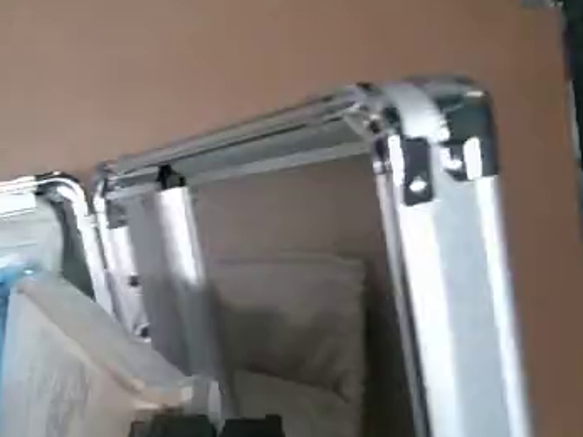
Q: i need the depth for the point at 471,84
(Unit: centimeters) Use a full sentence.
A: The point at 471,84 lies at roughly 14cm from the camera.
Q: Determine whether the point at 308,204 is positioned farther from the camera than the point at 133,142.
A: no
Q: the depth at the soft white triangular bandage seen at 294,326? (Unit: centimeters) Use a full sentence.
A: The z-distance from the camera to the soft white triangular bandage seen at 294,326 is 21cm.
Q: How far into the scene is the point at 222,172, counting from the camera? (Unit: centimeters) Use a full sentence.
A: The depth at the point at 222,172 is 24cm.
Q: Tell me which of the point at 514,89 and the point at 316,105 is more distant from the lens. Use a full sentence.
A: Of the point at 514,89 and the point at 316,105, the one sitting further away is the point at 514,89.
Q: Where along the depth axis is the point at 415,175, counting from the camera? (Unit: centimeters) Use a full sentence.
A: The z-distance from the camera to the point at 415,175 is 13cm.
Q: How far is it from the soft white triangular bandage seen at 294,326 over to the point at 514,89? (Unit: centimeters) Use a full sentence.
A: The distance from the soft white triangular bandage seen at 294,326 to the point at 514,89 is 42cm.
